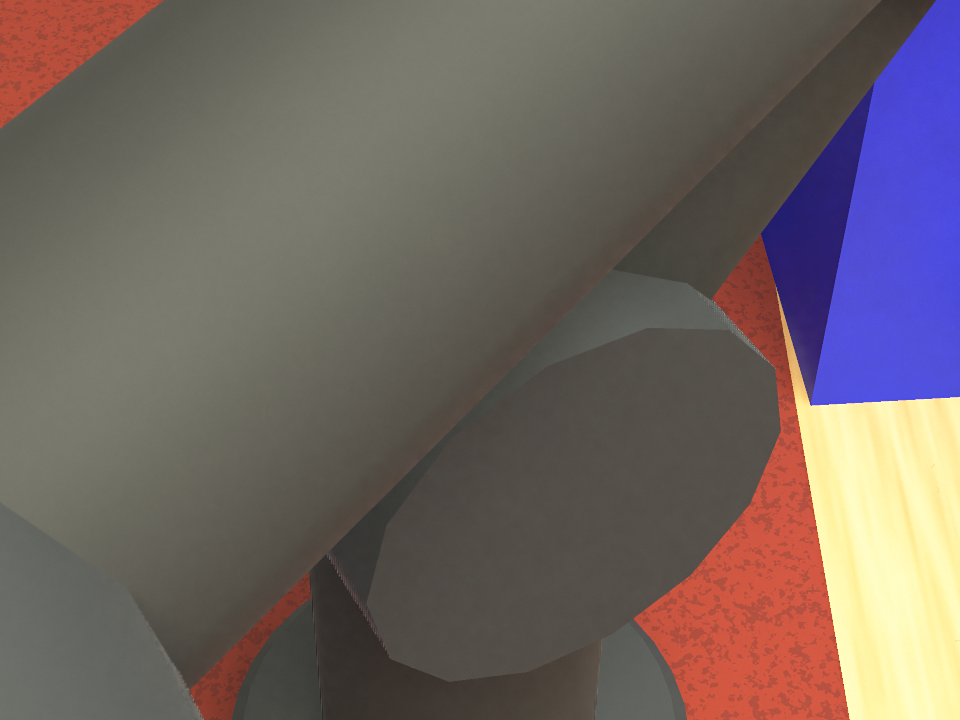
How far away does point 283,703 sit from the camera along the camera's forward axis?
0.51 metres

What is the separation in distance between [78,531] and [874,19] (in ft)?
0.62

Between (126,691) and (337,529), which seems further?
(337,529)

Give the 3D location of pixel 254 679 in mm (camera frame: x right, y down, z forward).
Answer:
(-62, 88, 511)

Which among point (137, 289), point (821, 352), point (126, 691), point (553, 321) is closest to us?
point (126, 691)

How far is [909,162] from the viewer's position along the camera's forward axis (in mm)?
558

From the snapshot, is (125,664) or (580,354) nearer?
(125,664)

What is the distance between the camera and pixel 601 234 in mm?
263

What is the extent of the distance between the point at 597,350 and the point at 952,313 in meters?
0.30

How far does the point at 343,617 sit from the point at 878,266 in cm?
24.2

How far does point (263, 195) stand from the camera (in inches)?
9.08

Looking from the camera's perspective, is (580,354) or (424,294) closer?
(424,294)

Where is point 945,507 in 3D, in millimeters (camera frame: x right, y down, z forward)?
(151, 48, 601)

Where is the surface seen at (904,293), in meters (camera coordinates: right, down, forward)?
(0.137, -0.021, 0.598)

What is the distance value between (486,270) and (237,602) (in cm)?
5.4

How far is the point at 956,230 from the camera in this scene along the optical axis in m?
0.58

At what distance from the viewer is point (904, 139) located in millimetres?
552

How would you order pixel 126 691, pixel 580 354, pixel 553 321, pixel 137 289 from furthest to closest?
1. pixel 580 354
2. pixel 553 321
3. pixel 137 289
4. pixel 126 691

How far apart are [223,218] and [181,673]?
2.29 inches

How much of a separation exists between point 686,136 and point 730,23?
0.057 ft

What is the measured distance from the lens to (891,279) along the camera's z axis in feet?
1.95

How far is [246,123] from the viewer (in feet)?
0.77

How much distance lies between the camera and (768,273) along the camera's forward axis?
0.68 metres
